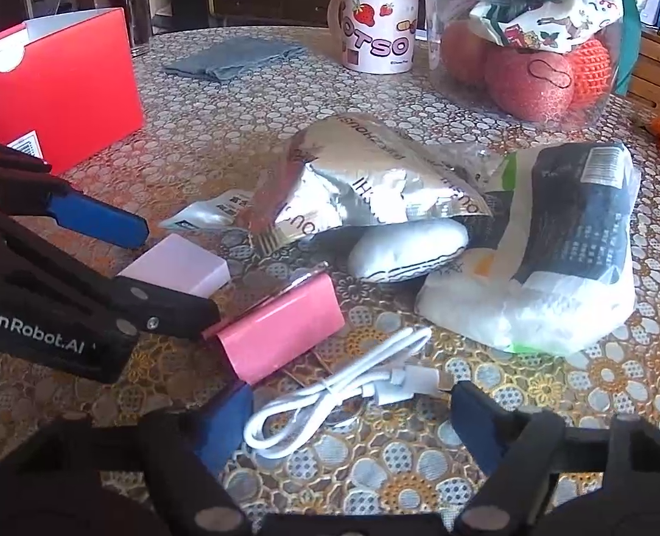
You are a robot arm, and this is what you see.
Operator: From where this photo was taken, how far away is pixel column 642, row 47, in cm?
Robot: 109.7cm
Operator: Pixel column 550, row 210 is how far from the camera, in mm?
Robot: 180mm
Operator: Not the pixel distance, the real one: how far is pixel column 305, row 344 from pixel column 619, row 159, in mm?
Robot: 160mm
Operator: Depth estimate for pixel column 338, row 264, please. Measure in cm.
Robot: 22.1cm
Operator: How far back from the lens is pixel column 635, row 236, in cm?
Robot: 24.3cm
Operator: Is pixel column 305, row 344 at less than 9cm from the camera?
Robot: no
